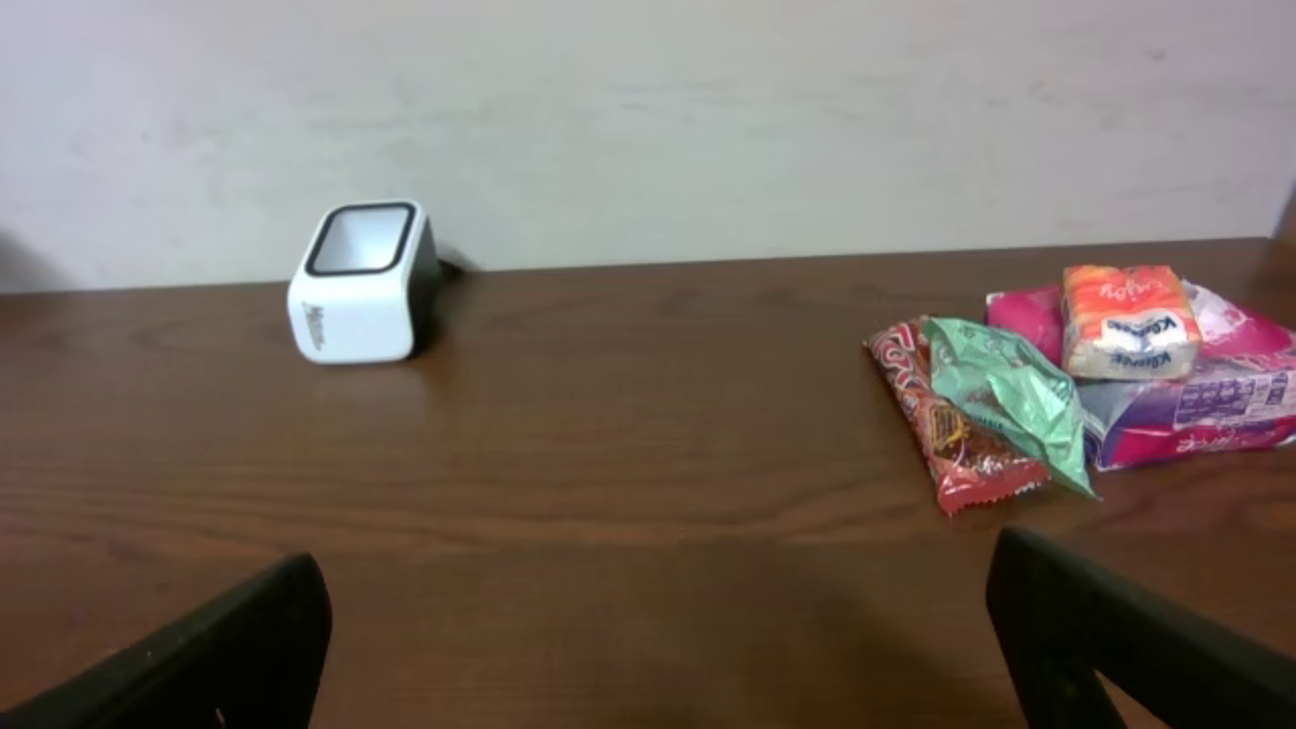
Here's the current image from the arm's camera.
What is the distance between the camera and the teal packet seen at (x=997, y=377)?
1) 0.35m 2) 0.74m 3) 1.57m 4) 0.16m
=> 1
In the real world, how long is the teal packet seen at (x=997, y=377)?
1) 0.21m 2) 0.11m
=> 2
